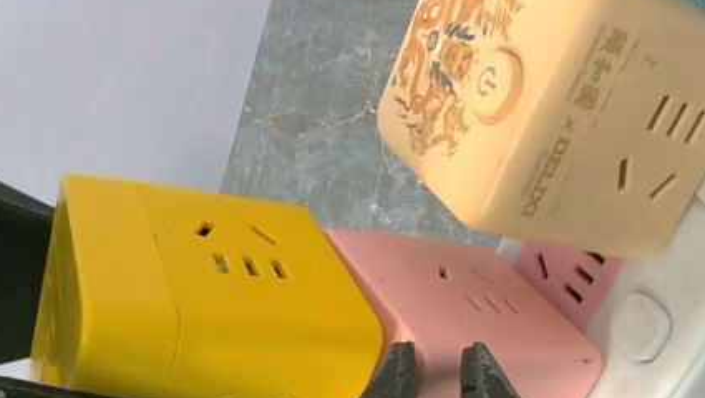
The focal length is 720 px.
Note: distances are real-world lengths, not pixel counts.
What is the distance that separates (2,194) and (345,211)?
0.706 feet

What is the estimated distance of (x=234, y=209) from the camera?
177 mm

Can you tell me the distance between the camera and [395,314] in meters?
0.157

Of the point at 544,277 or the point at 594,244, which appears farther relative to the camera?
the point at 544,277

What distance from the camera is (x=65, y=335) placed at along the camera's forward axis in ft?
0.460

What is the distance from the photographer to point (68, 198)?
15.8 cm

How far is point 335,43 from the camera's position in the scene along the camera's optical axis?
409 mm

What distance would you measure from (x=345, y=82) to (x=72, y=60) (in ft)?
0.794

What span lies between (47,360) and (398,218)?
0.197m

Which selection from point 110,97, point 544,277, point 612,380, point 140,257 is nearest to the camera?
point 140,257

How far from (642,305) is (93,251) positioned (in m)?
0.122

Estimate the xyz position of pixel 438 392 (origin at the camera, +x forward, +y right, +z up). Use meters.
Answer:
(0.149, 0.019, -0.041)

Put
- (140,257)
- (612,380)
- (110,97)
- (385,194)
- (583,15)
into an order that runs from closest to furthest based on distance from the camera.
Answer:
(583,15) → (140,257) → (612,380) → (385,194) → (110,97)

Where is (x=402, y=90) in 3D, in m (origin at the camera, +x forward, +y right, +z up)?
(0.170, 0.012, 0.025)

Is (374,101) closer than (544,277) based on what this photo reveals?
No

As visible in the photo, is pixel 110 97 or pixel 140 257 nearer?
pixel 140 257

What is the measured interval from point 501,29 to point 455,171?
29 millimetres

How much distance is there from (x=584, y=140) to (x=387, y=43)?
0.234 meters

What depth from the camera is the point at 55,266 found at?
163mm

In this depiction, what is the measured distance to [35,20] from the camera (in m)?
0.522

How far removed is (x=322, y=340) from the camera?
0.145 metres

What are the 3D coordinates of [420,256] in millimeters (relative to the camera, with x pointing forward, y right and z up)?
(186, 18, -15)

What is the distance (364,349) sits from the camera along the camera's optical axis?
14.8cm
